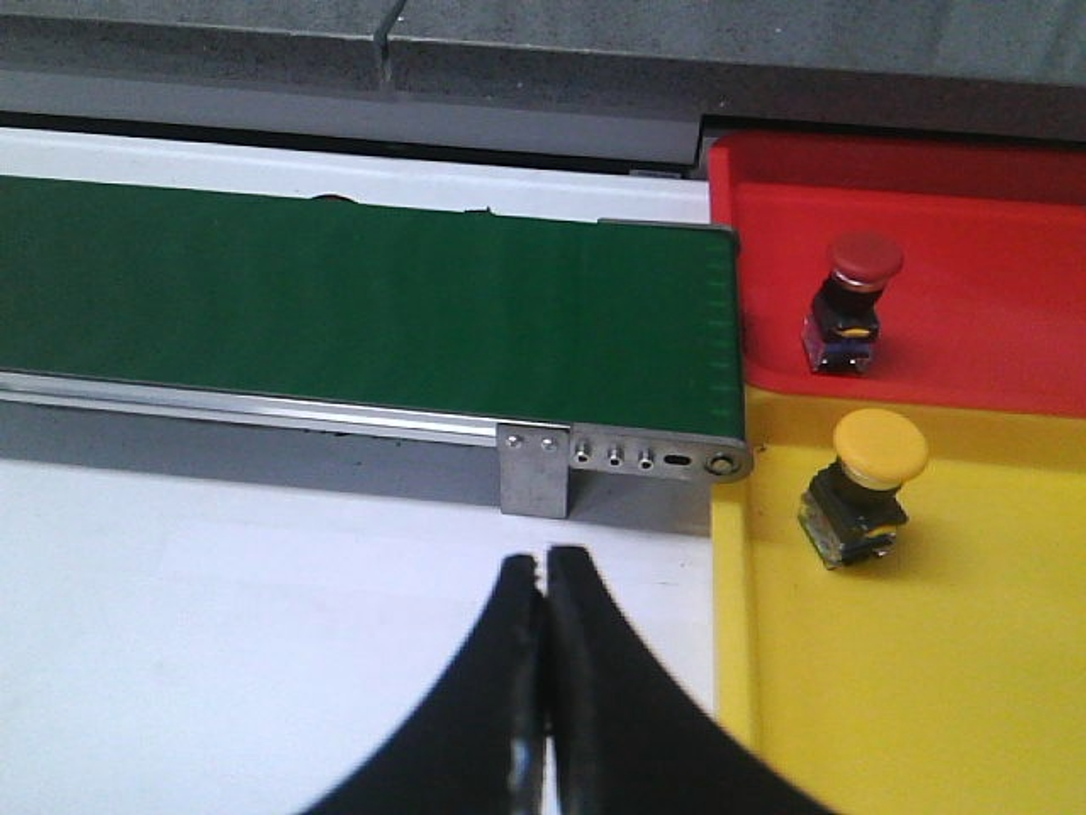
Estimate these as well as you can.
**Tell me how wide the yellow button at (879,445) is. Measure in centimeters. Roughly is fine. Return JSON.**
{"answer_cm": 4}

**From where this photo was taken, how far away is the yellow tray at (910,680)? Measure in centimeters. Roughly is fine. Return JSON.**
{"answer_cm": 36}

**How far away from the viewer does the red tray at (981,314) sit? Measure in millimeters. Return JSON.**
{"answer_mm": 514}

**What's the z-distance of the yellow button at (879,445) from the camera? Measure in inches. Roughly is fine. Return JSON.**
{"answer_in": 14}

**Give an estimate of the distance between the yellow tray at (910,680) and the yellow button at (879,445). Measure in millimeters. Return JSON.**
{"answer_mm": 102}

